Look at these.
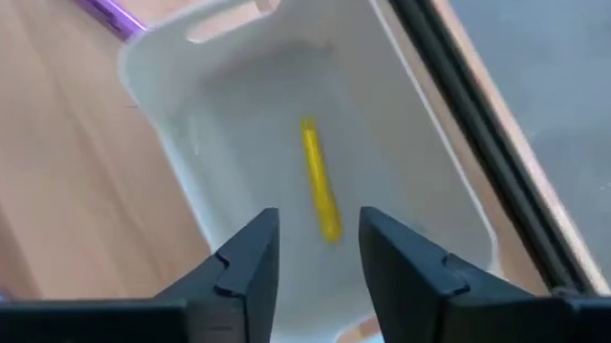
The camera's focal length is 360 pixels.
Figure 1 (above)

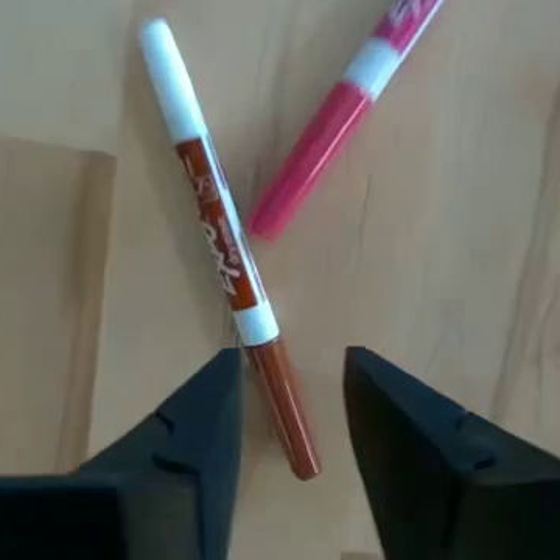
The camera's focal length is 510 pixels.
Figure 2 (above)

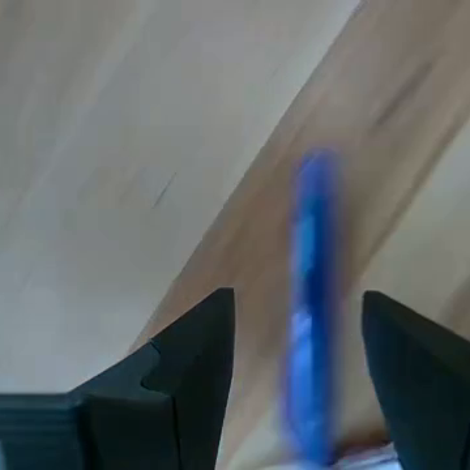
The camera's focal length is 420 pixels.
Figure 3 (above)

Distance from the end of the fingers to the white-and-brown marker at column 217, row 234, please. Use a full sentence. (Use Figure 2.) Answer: From the fingertips, the distance to the white-and-brown marker at column 217, row 234 comes to 4.6 centimetres.
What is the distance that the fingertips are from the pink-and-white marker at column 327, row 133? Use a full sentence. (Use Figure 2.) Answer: The gap between the jaw tips and the pink-and-white marker at column 327, row 133 is about 6.2 centimetres.
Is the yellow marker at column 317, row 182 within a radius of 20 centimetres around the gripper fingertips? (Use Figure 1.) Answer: yep
